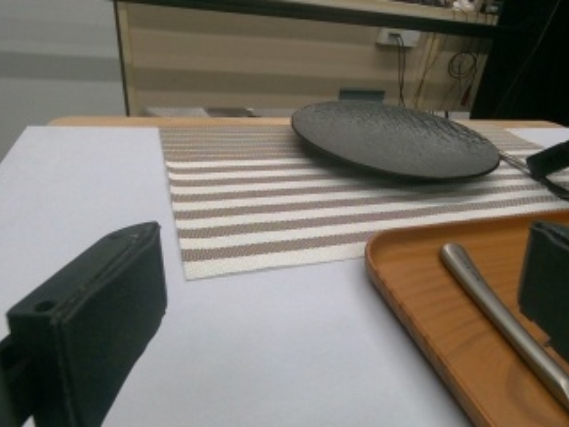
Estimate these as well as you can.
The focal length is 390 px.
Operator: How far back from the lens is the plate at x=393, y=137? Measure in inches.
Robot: 16.4 inches
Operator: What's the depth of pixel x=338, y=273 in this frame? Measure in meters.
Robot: 0.225 meters
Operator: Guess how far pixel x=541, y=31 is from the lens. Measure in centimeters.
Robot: 125.3 centimeters
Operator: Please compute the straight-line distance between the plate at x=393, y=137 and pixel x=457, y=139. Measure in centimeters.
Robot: 6.9 centimeters
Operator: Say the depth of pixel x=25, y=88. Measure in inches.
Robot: 46.9 inches
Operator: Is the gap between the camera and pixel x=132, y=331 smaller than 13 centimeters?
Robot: yes
